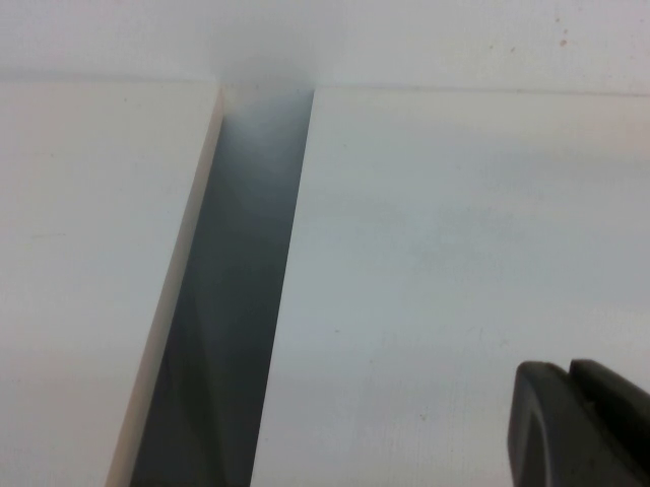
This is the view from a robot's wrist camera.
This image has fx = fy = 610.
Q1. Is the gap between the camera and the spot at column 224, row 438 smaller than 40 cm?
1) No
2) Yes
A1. 1) No

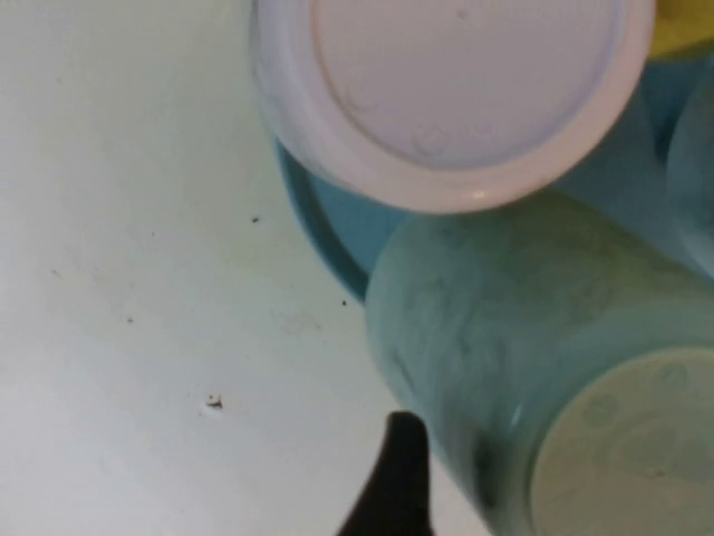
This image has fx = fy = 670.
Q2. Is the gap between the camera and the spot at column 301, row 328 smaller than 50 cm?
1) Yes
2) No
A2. 1) Yes

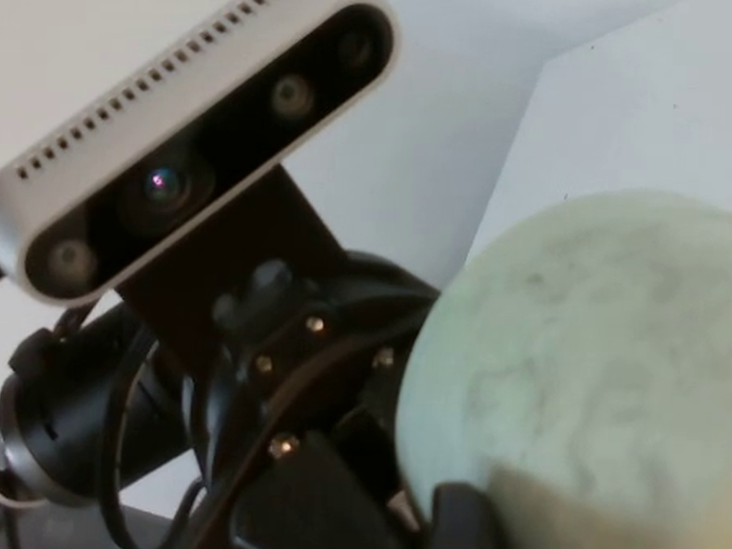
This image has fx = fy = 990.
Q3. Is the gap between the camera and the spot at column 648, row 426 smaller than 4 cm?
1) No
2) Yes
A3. 1) No

